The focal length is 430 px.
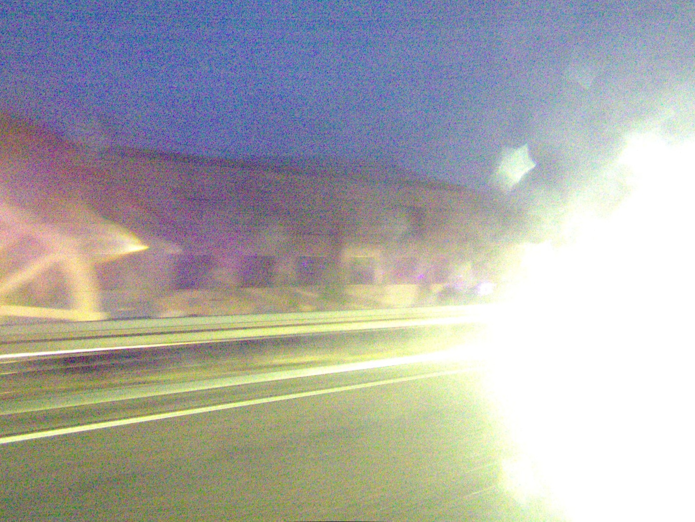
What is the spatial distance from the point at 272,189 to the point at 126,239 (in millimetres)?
11836

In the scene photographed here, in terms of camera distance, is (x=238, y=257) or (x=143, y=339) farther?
(x=238, y=257)

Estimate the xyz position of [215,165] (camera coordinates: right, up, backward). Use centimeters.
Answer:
(-1046, 728, -3374)

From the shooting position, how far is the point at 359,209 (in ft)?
132

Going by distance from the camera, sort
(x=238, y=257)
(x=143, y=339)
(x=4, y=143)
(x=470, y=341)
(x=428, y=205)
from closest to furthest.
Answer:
1. (x=143, y=339)
2. (x=470, y=341)
3. (x=4, y=143)
4. (x=238, y=257)
5. (x=428, y=205)

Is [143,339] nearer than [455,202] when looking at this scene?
Yes

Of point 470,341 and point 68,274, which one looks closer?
point 470,341

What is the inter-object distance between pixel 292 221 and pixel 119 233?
1341 cm

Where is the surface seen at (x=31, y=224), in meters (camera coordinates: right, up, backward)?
(-21.09, 2.32, -28.18)

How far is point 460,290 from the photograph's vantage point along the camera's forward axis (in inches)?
1711

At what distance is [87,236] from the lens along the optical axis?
97.6 feet

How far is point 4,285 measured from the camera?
27.6 m

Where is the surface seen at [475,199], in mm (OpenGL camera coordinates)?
(13939, 6461, -46941)

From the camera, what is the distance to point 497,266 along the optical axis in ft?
160

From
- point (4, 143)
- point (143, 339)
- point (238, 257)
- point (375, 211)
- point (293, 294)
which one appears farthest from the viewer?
point (375, 211)

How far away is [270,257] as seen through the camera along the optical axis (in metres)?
36.1

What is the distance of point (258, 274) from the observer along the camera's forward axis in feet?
118

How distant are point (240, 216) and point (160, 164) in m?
6.98

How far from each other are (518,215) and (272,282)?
141ft

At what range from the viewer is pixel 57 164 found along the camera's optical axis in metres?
28.7

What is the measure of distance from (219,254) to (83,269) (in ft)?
30.8

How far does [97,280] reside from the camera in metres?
30.2

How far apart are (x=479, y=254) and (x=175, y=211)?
105 feet
